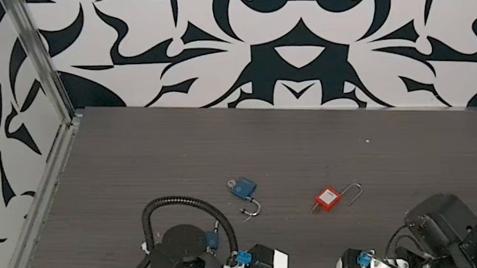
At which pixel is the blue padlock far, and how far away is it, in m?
(244, 188), 1.078 m
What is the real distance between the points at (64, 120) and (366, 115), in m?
0.795
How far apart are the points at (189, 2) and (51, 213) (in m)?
0.548
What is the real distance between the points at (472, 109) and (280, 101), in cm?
50.4
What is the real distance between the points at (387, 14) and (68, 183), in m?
0.825
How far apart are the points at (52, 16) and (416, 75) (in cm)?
86.8
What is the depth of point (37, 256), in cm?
98.7
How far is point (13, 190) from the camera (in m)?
1.059
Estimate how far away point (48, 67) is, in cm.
115.6
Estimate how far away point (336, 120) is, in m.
1.266
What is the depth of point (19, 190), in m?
1.078
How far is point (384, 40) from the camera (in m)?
1.127
